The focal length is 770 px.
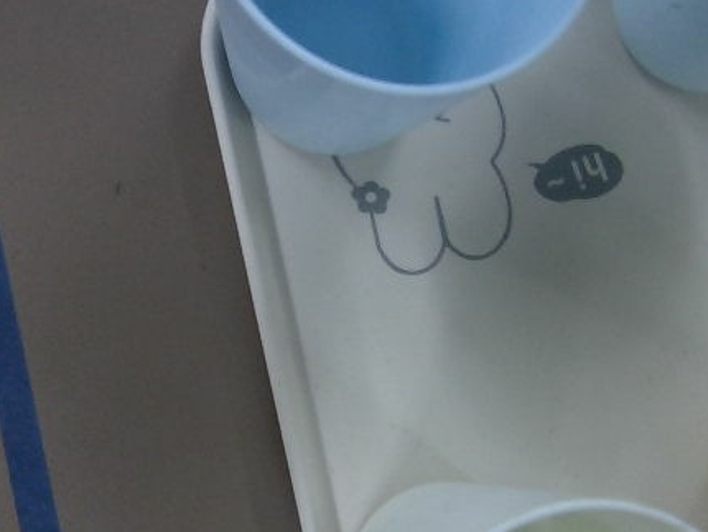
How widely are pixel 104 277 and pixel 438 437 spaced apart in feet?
0.342

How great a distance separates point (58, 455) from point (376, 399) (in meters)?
0.088

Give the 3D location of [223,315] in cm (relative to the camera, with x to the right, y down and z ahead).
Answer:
(-3.6, 1.4, 21.1)

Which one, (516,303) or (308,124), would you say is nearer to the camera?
(308,124)

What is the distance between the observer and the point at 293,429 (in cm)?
20.9

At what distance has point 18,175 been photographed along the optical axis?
0.671 feet

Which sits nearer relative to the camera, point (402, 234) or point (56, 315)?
point (56, 315)

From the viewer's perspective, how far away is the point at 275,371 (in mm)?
209

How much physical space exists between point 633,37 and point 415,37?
65 mm

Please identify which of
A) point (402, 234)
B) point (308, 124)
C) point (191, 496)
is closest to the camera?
point (308, 124)

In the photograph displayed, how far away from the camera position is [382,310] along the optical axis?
0.220 meters

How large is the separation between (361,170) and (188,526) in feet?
0.364

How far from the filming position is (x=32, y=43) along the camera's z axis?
21.0 cm

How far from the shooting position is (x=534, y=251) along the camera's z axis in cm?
23.2

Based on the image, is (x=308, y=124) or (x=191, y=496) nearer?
(x=308, y=124)

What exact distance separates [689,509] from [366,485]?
0.099 metres

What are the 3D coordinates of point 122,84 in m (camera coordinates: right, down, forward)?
(-0.065, -0.051, 0.213)

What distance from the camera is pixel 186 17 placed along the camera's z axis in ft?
0.719

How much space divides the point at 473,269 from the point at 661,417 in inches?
2.85

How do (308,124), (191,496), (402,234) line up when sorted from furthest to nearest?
(402,234) → (191,496) → (308,124)

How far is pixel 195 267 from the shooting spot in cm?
21.1

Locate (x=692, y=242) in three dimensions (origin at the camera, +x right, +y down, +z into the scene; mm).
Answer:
(103, -7, 243)

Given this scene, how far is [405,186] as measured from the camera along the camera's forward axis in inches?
8.89
